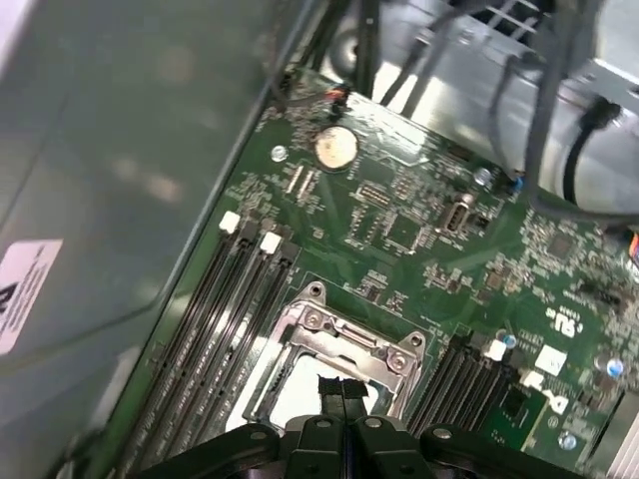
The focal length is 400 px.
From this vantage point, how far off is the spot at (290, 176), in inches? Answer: 7.8 inches from the camera.
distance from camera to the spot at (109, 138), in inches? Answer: Roughly 3.6 inches from the viewpoint.
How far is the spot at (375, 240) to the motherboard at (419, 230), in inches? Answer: ~0.9 inches
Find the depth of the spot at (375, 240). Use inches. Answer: The depth is 7.8 inches.
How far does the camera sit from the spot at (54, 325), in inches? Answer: It's about 4.3 inches away.
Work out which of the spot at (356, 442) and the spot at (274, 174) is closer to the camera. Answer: The spot at (356, 442) is nearer.
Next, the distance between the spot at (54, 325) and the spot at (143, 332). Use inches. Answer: Somewhere around 3.3 inches.
